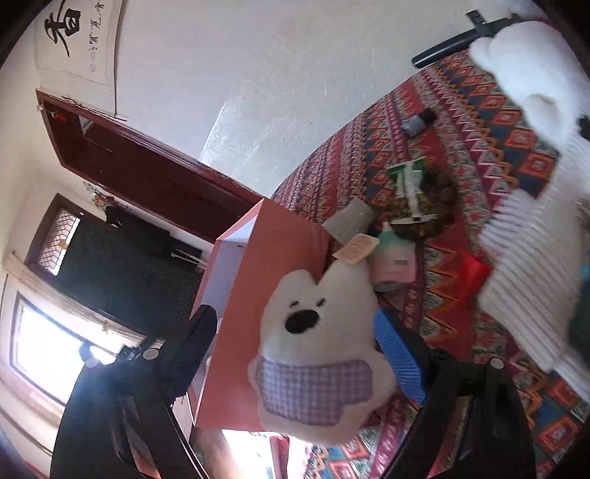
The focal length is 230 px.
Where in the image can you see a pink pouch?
(394, 265)

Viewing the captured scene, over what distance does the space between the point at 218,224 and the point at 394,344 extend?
6.162ft

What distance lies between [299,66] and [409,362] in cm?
58.6

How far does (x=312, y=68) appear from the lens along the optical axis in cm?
41.9

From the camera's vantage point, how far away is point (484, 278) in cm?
13.3

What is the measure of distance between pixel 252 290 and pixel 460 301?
0.743 ft

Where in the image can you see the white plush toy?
(317, 353)

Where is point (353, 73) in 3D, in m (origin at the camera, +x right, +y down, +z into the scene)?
(0.141, -0.394, 0.403)

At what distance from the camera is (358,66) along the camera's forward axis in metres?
0.384

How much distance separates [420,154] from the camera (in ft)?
0.846

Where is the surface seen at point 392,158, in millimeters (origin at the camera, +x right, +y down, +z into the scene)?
(156, -134, 314)

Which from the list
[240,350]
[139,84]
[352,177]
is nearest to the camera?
[240,350]

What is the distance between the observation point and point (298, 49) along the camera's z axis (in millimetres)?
381

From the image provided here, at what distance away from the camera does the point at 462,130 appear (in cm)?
19.7

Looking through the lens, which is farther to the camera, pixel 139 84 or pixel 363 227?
pixel 139 84

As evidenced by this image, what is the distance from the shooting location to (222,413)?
0.721 ft

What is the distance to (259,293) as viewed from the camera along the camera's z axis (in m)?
0.274

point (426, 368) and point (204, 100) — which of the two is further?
point (204, 100)

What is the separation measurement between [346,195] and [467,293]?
0.284 m

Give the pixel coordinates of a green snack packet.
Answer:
(409, 192)

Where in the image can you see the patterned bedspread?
(479, 111)
